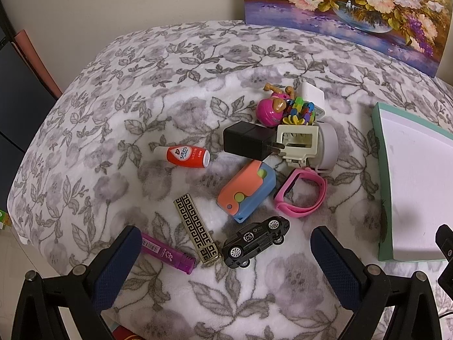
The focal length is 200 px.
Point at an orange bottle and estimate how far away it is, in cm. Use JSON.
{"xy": [187, 156], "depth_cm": 23.9}
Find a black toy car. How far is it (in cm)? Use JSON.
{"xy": [255, 241], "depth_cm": 17.4}
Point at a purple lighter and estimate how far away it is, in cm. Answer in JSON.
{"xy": [167, 254], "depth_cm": 19.7}
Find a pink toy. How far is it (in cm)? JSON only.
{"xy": [271, 108], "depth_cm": 23.7}
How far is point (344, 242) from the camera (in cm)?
18.5
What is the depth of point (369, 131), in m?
0.24
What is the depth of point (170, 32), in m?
0.46
